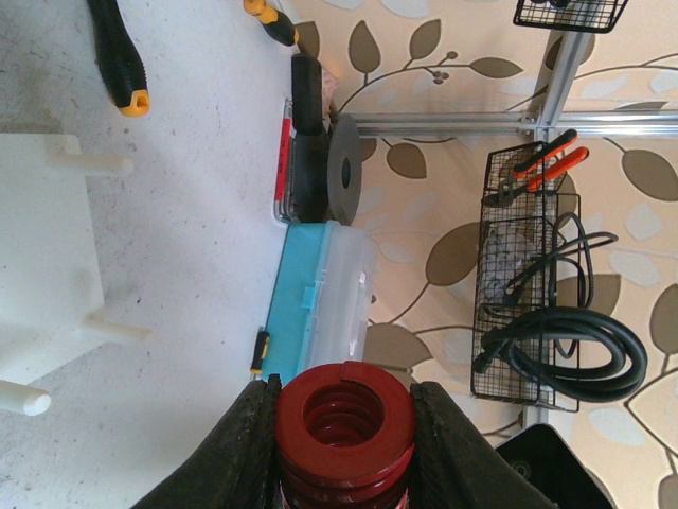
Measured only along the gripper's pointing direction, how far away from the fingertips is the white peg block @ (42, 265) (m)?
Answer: About 0.175 metres.
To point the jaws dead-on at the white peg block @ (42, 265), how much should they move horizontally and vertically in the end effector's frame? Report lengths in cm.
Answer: The gripper should go 20.9 centimetres left and 5.2 centimetres down.
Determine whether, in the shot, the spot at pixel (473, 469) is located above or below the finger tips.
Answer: In the shot, the spot at pixel (473, 469) is below the finger tips.
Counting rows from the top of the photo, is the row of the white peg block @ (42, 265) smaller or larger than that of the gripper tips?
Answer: The row number is smaller for the white peg block @ (42, 265).
